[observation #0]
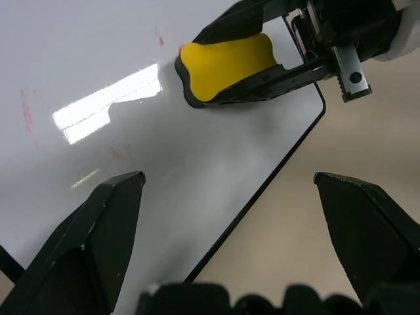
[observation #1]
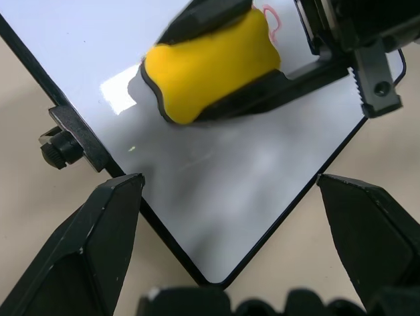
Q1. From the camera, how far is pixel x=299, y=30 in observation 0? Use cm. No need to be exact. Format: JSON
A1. {"answer_cm": 15}

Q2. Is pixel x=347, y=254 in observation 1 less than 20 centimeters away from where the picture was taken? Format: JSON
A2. {"answer": true}

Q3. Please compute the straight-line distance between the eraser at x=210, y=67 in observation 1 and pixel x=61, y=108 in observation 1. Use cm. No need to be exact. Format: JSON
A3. {"answer_cm": 6}

